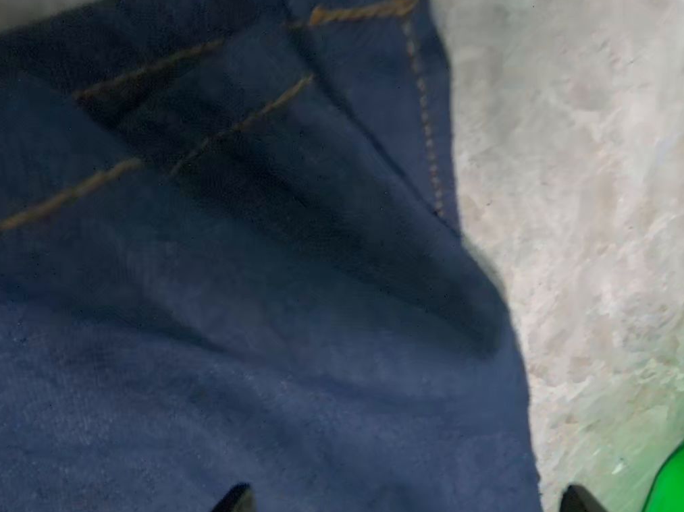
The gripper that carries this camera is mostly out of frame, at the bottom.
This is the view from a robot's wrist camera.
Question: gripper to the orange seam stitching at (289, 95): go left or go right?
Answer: left

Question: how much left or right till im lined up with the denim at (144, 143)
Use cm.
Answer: left: 5.3 centimeters

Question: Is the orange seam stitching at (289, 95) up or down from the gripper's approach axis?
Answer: up

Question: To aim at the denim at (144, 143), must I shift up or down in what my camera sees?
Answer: up

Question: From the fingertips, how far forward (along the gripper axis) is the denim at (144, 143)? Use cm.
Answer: 3.2 centimeters

